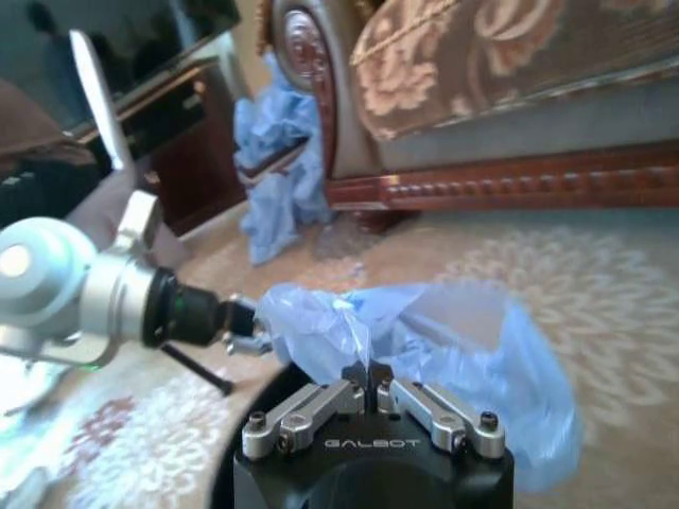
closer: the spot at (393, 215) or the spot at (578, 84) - The spot at (578, 84)
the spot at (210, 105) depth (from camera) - 1.977 metres
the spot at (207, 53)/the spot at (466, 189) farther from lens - The spot at (207, 53)
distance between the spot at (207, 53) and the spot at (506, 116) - 1.953 metres
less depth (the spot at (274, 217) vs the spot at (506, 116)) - The spot at (506, 116)
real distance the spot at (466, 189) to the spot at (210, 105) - 1.675 metres
